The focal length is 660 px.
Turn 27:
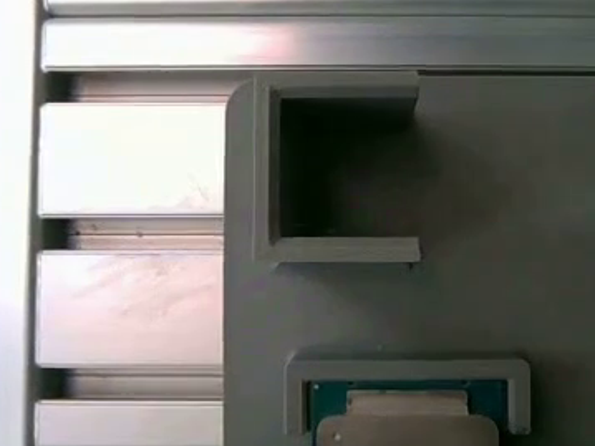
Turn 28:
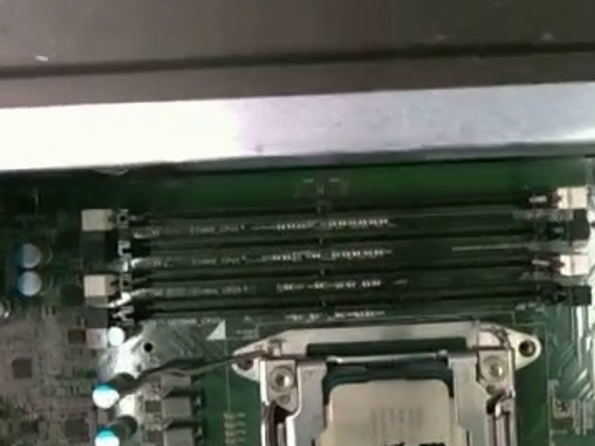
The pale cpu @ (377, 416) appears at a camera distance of 21 cm.
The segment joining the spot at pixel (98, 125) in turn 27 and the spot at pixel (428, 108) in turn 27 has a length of 9 cm.
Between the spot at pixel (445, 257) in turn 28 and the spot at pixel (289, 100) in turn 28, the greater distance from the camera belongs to the spot at pixel (445, 257) in turn 28.
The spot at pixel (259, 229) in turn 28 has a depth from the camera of 22 cm.
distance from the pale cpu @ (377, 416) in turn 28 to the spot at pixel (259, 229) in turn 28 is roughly 7 cm
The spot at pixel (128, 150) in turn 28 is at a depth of 7 cm.
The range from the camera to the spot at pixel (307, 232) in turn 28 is 22 cm.
